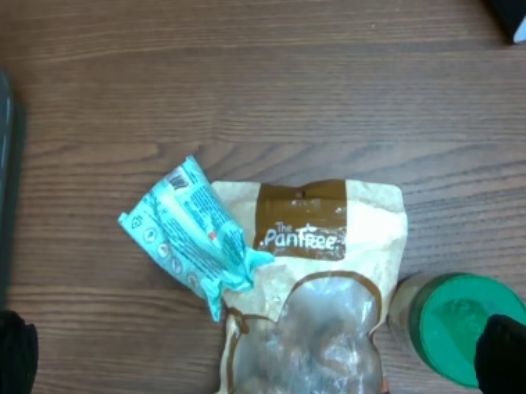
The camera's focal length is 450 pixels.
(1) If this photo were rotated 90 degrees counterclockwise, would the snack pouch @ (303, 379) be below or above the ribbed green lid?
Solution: below
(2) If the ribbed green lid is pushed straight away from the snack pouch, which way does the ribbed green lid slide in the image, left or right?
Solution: right
